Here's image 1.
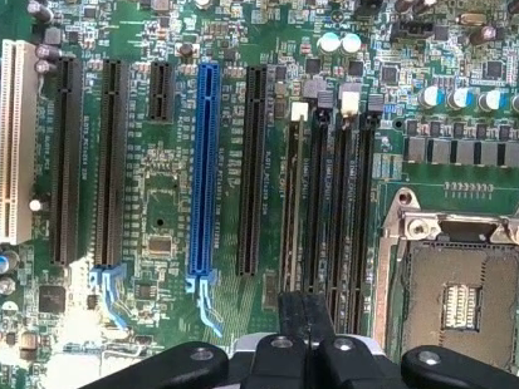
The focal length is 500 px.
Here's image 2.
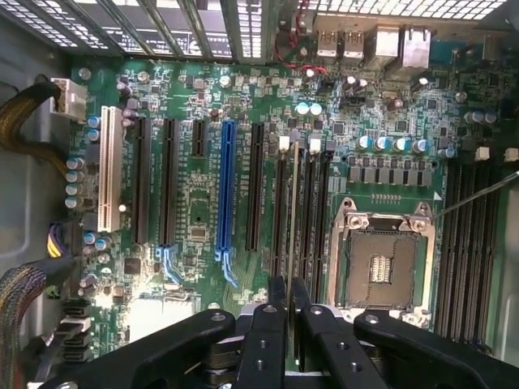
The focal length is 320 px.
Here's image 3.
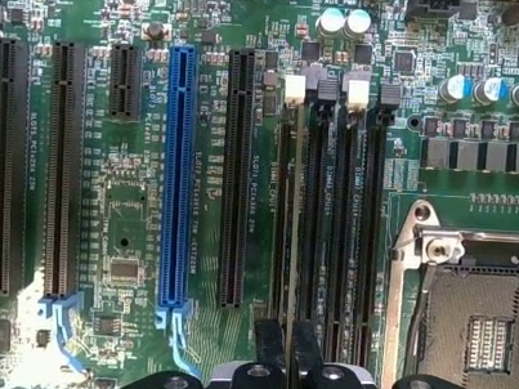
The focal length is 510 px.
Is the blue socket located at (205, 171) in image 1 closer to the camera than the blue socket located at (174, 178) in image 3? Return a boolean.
false
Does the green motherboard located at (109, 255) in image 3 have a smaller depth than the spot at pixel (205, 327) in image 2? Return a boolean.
false
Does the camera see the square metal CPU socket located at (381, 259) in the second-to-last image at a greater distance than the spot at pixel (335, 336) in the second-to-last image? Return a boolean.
true
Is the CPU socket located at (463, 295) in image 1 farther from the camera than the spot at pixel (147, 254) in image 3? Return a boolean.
true
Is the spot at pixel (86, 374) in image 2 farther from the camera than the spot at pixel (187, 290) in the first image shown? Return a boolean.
false
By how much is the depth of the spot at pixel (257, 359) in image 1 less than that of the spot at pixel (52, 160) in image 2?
10.9 centimetres
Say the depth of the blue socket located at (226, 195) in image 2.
22.2 centimetres
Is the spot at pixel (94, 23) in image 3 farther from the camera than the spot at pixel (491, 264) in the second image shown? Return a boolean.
false
